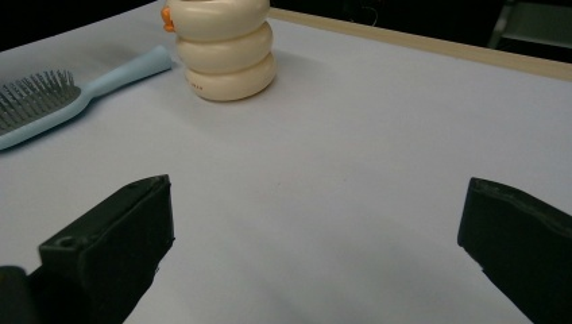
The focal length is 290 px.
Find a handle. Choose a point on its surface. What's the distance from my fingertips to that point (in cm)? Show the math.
Where the fingertips would meet: at (308, 179), depth ≈ 11.2 cm
Handle: at (151, 64), depth ≈ 36.6 cm
Ahead = object depth - fingertip depth = 36.6 - 11.2 = 25.4 cm
Right of the fingertips ≈ -17.6 cm
Down from the fingertips ≈ -12.9 cm
Straight-line distance = √(ahead² + right² + down²) = √(25.4² + (-17.6)² + (-12.9)²) = 33.5 cm
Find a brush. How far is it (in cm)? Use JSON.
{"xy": [42, 99], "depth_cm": 31.1}
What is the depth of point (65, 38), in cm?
51.0
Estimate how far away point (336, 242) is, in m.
0.189
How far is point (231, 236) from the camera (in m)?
0.198
